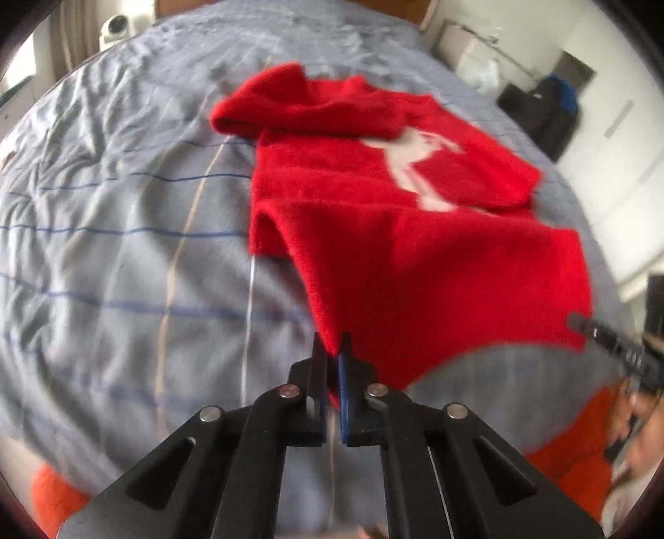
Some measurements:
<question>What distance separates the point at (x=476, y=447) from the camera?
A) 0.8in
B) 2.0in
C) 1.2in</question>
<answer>B)</answer>
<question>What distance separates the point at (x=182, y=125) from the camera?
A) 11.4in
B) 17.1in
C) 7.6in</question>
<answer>C)</answer>
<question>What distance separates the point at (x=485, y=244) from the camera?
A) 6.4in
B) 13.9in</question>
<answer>A)</answer>
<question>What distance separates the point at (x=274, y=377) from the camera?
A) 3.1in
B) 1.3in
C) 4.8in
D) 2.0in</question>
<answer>C)</answer>
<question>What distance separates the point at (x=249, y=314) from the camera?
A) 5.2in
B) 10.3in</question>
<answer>A)</answer>
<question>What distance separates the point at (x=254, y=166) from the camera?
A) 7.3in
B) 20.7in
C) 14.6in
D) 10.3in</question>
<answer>A)</answer>
